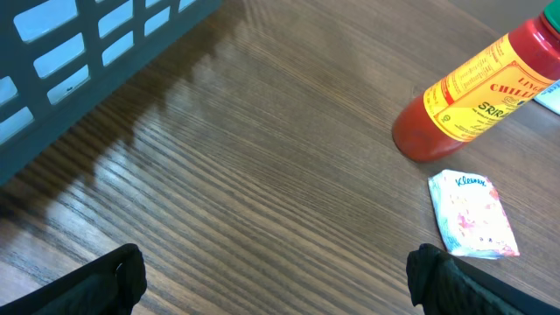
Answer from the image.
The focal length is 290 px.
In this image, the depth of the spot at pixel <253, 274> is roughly 7.3 in.
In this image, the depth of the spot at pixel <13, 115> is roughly 5.1 in.
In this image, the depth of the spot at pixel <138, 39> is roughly 7.2 in.
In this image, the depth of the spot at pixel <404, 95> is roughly 13.0 in.
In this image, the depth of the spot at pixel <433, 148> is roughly 10.2 in.
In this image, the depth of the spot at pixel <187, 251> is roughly 7.1 in.
